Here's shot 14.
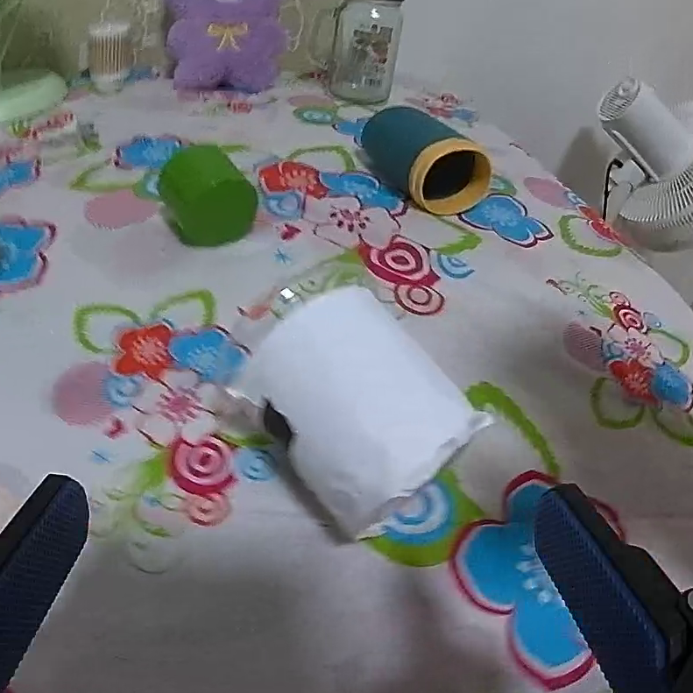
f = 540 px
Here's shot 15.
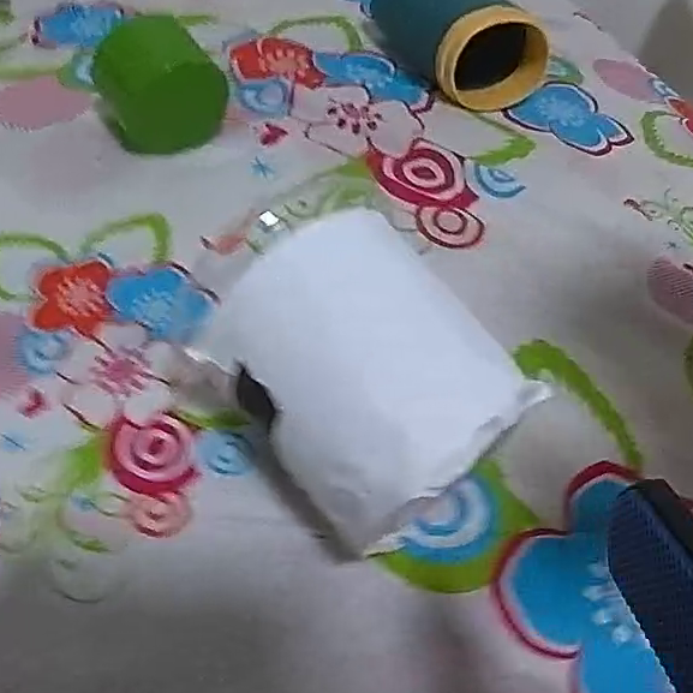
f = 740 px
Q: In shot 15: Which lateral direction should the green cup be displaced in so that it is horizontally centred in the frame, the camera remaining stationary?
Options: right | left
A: right
